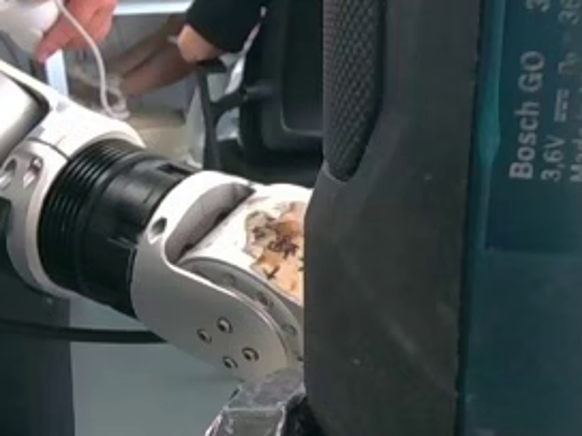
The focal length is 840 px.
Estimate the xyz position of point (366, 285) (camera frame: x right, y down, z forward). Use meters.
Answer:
(0.006, 0.005, 0.066)

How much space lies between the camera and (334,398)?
0.235 ft

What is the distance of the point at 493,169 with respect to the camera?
60 mm

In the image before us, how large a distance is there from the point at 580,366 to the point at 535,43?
0.024 metres

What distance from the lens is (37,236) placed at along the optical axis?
280 mm

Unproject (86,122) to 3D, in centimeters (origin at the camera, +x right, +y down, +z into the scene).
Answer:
(-6.4, -3.0, 29.1)

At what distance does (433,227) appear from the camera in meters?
0.062

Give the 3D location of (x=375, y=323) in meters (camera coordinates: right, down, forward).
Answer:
(0.007, 0.008, 0.066)

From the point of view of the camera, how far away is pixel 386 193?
6.4cm

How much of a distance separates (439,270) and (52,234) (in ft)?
0.759

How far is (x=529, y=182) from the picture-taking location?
2.32 inches

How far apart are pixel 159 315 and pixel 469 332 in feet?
0.676

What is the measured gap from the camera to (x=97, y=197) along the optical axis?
0.273m

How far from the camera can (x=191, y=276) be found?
24.6 centimetres

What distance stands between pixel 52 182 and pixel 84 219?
16mm

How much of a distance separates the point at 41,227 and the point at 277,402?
0.214m

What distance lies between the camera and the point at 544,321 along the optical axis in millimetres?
60
